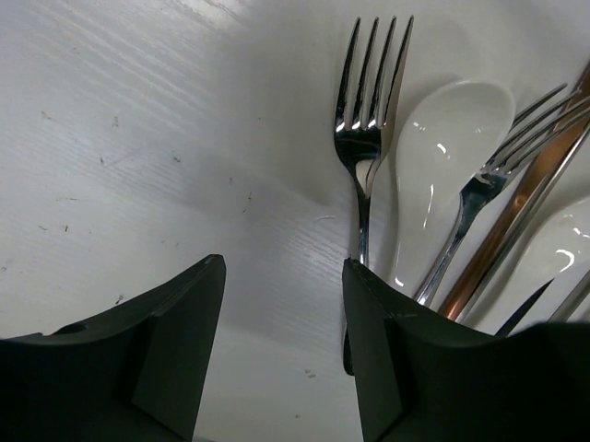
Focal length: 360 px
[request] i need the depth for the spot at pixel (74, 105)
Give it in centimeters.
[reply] From the lens, the spot at pixel (74, 105) is about 14.1 cm away.
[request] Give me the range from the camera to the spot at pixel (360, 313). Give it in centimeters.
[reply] Looking through the camera, the spot at pixel (360, 313) is about 10.7 cm away.
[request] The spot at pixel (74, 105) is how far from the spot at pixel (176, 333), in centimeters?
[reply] Taking depth into account, the spot at pixel (176, 333) and the spot at pixel (74, 105) are 10.5 cm apart.
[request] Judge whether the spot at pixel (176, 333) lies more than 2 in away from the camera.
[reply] Yes
